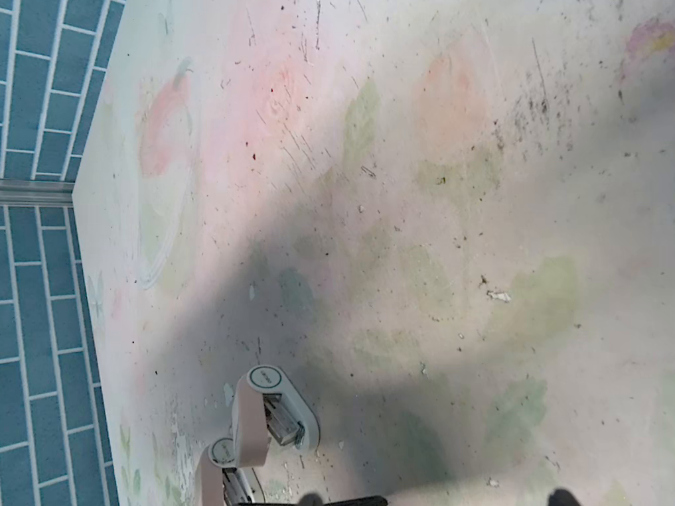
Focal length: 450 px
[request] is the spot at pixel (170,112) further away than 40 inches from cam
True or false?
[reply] false
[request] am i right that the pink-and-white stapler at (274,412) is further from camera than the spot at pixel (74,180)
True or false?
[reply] false
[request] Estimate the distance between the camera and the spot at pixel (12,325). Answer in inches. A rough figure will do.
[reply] 34
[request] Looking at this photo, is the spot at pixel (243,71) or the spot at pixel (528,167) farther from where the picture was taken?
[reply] spot at pixel (243,71)
